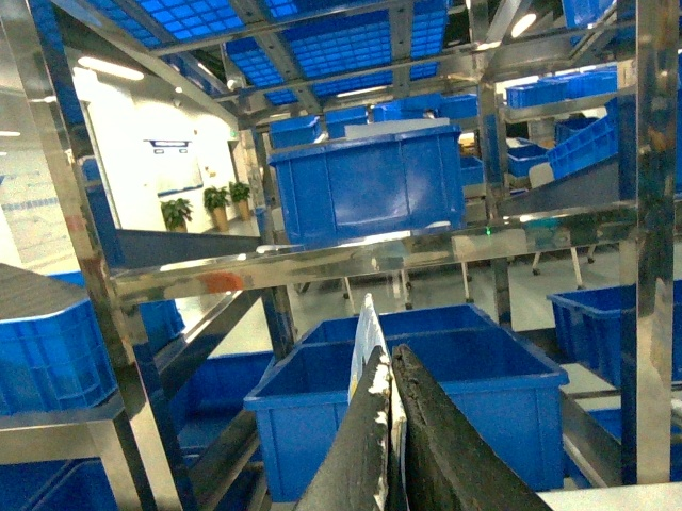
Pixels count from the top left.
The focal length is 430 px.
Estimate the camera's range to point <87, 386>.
About 0.671 m.

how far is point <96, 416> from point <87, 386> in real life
About 0.074 m.

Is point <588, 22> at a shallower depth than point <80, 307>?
No.

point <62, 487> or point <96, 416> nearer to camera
Point <96, 416>.

